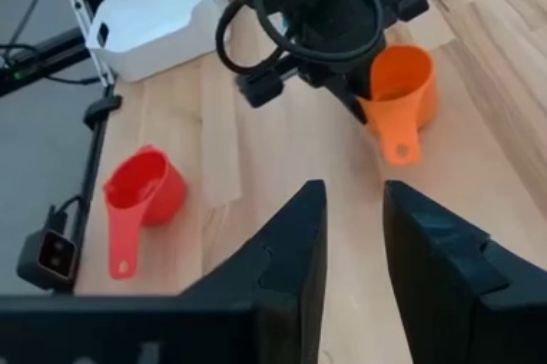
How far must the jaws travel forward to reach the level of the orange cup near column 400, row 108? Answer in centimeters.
About 29.2 centimeters.
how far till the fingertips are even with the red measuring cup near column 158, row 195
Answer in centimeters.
About 31.6 centimeters along the axis.
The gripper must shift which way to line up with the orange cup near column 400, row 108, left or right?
Confirmed: right.
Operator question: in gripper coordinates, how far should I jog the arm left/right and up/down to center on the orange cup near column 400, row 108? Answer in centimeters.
In the end effector's frame, pointing the fingers straight at the orange cup near column 400, row 108 calls for a shift of 6.5 centimeters to the right and 8.1 centimeters down.
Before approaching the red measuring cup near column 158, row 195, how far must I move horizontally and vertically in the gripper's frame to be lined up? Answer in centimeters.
You'd move 16.9 centimeters to the left and 18.3 centimeters down.
